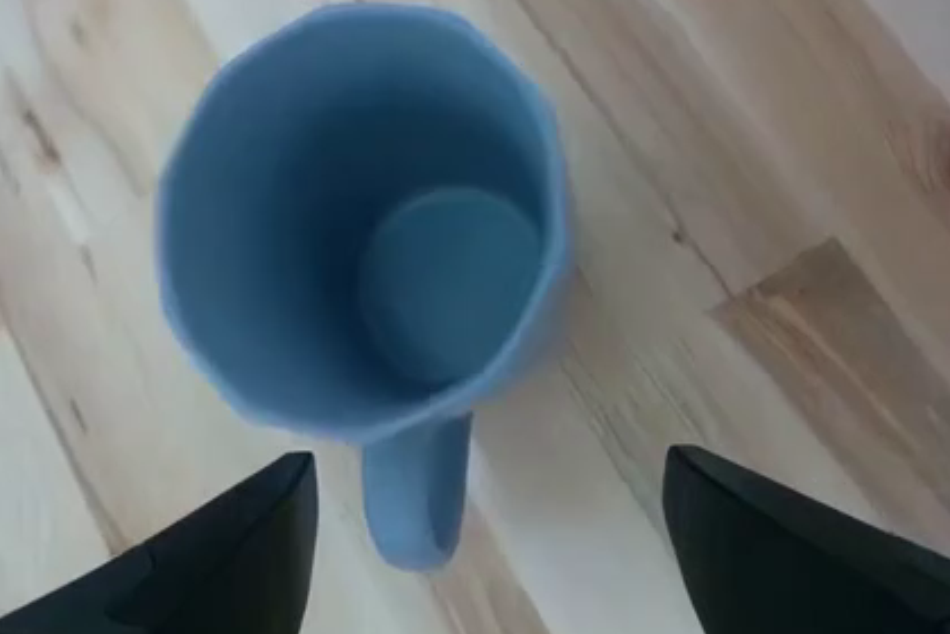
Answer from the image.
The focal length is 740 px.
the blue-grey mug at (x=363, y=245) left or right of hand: left
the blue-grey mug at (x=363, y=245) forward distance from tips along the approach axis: 14.0 cm
